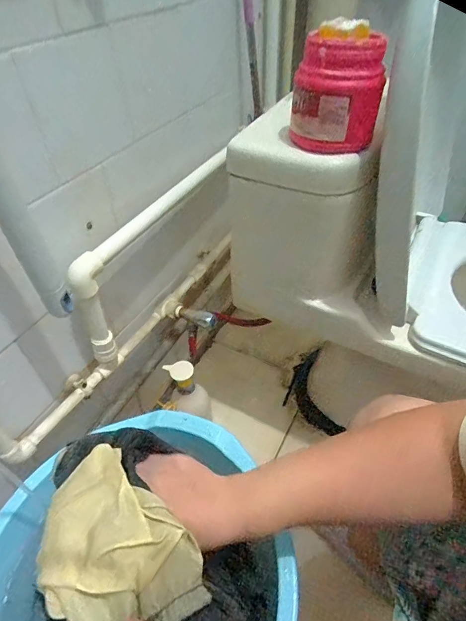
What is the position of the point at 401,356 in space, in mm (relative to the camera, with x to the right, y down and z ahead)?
(250, 68, 564)

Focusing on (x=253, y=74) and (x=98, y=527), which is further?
(x=253, y=74)

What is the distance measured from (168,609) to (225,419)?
2.204 feet

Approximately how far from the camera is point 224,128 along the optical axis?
94.0 centimetres

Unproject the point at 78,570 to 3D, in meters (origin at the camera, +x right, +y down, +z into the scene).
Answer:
(-0.082, 0.139, 0.204)

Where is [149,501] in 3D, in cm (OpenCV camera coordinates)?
(-5.2, 11.9, 23.8)

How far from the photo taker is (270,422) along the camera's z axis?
1159 millimetres

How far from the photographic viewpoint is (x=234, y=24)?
0.752 meters

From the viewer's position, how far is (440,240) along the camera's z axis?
72.3 cm

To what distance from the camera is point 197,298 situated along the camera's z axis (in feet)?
2.816

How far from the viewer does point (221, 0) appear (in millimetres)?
729

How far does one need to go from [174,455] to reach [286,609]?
18.7cm

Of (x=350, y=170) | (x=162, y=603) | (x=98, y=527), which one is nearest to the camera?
(x=162, y=603)

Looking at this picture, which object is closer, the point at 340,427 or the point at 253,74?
the point at 253,74

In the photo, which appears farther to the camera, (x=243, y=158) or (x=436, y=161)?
(x=436, y=161)

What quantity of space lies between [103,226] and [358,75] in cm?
40.8

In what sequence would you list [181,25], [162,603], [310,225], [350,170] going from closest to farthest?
[162,603] → [350,170] → [310,225] → [181,25]

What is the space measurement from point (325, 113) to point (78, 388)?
532 millimetres

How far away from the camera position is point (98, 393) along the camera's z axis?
0.752m

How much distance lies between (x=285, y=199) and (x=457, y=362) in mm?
324

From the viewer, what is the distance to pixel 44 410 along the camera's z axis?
59.8cm

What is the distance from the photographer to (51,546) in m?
0.219

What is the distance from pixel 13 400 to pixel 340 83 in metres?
0.579
